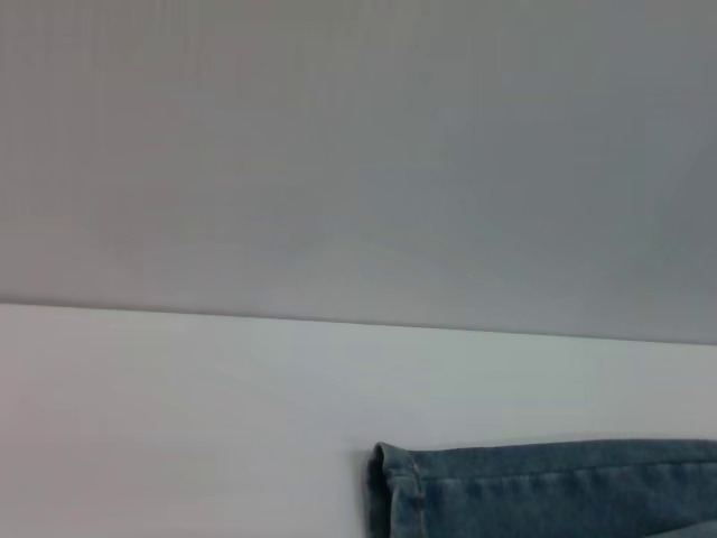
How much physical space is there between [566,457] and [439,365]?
3.15 inches

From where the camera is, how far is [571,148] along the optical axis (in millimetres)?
321

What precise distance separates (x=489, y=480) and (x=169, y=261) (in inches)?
7.27

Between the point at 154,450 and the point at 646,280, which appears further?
the point at 646,280

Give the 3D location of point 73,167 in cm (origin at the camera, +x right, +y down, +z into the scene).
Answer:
(-11.7, -4.4, 29.0)

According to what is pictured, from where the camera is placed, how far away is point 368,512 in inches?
11.67

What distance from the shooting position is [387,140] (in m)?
0.302

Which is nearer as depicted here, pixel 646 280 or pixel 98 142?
pixel 98 142

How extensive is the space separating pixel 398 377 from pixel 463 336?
0.059 metres

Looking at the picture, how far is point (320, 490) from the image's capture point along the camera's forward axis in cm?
30.3

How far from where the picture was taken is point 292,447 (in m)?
0.316

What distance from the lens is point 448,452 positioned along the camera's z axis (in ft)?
1.068

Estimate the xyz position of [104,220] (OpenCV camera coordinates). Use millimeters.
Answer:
(-112, -24, 312)

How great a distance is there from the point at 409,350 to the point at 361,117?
0.484ft

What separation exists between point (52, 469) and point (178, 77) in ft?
0.541

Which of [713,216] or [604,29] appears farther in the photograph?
[713,216]

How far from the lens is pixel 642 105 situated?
310mm

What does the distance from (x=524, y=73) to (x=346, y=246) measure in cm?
11.8

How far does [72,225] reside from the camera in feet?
1.023

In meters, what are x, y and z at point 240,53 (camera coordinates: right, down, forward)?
(-0.042, -0.084, 0.262)

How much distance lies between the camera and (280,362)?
1.156 ft
